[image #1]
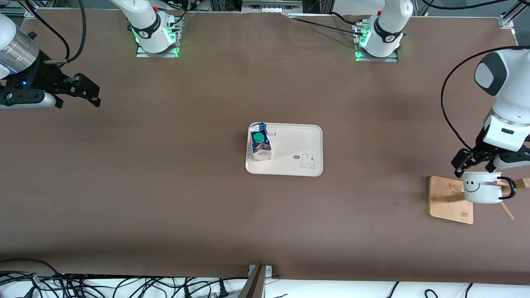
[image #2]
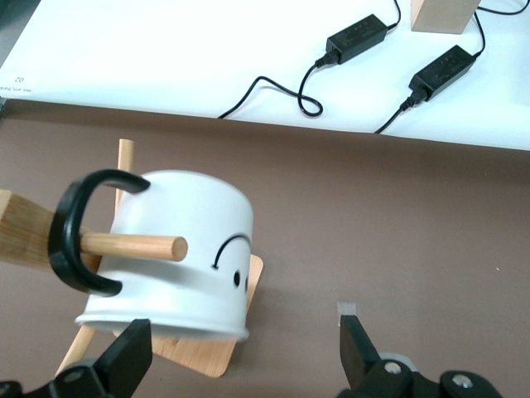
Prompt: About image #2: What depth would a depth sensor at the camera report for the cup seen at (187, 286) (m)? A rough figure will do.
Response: 0.16 metres

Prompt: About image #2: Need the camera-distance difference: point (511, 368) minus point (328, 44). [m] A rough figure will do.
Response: -0.18 metres

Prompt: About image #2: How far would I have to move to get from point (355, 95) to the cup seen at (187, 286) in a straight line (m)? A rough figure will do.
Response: 0.50 metres

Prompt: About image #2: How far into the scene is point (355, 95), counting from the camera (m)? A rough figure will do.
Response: 0.56 metres

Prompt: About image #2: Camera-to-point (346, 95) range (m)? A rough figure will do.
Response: 0.56 metres

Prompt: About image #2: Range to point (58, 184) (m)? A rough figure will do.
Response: 0.51 metres

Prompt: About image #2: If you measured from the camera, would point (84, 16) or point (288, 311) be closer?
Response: Point (288, 311)

